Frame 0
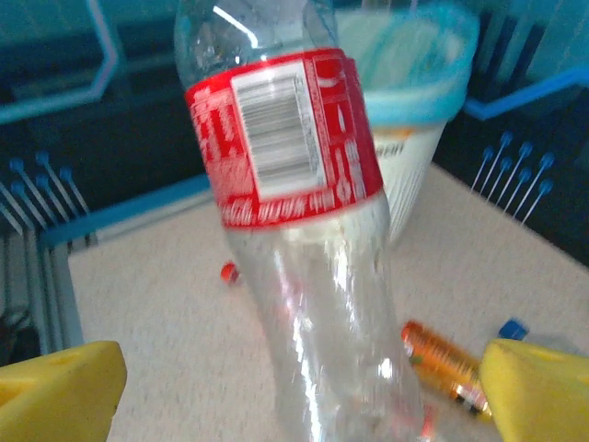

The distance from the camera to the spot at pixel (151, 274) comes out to 56.5 cm.
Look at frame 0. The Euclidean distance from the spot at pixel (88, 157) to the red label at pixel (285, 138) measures 62.8 cm.
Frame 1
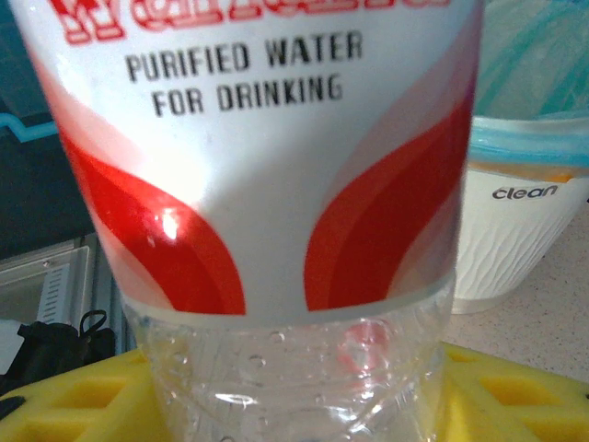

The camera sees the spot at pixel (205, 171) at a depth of 4.7 cm.
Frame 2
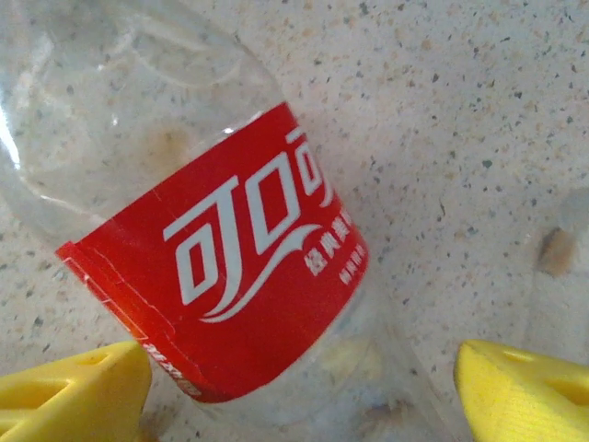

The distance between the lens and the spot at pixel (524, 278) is 15.6 cm.
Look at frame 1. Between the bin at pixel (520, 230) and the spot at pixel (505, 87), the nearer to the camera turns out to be the bin at pixel (520, 230).
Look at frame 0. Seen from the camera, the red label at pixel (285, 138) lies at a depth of 10.4 cm.
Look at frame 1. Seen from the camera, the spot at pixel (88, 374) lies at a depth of 7.1 cm.
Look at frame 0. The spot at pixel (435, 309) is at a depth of 51.5 cm.
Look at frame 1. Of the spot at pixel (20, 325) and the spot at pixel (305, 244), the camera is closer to the spot at pixel (305, 244).
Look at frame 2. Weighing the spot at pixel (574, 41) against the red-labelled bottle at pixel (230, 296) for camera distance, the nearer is the red-labelled bottle at pixel (230, 296).
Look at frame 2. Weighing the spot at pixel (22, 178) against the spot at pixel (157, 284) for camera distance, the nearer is the spot at pixel (157, 284).
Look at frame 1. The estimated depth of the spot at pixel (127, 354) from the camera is 8.1 cm.
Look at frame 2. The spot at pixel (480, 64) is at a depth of 13.1 cm.
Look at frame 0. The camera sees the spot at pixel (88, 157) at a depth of 61.5 cm.
